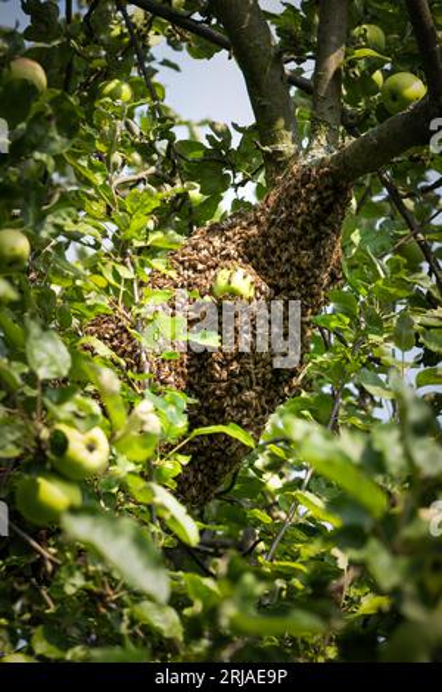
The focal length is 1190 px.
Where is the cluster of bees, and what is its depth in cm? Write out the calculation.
Location: (274, 273)
Endpoints: (177, 493), (310, 167)
Apparent span = sqrt((310 - 177)^2 + (493 - 167)^2) = 352 px
Actual span: about 47.7 cm
Depth = focal length * actual span / apparent span = 1190 * 47.7 / 352 = 161.3 cm
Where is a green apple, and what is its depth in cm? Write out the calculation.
Location: (46, 498)
Endpoints: (15, 499), (80, 493)
Apparent span = sqrt((80 - 15)^2 + (499 - 493)^2) = 65 px
Actual span: about 5.6 cm
Depth = focal length * actual span / apparent span = 1190 * 5.6 / 65 = 102.5 cm
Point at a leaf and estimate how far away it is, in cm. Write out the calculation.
Location: (121, 549)
Endpoints: (77, 513), (168, 588)
Apparent span = sqrt((168 - 77)^2 + (588 - 513)^2) = 118 px
Actual span: about 8.9 cm
Depth = focal length * actual span / apparent span = 1190 * 8.9 / 118 = 89.8 cm
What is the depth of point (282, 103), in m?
1.800
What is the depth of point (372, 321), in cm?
154.6
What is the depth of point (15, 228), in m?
1.154
